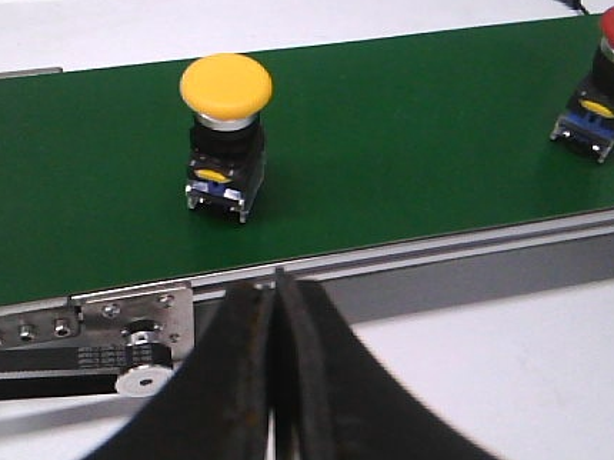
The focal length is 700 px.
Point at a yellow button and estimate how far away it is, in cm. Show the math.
Location: (226, 85)
Edges: (180, 86), (272, 86)
Span in the image = 272 − 180 = 92 px
Actual span ≈ 3.8 cm
Distance from the camera = focal length × actual span ÷ span in the image = 700 × 3.8 ÷ 92 = 28.9 cm
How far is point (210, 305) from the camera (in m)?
0.338
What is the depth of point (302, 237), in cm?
33.1
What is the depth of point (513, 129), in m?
0.385
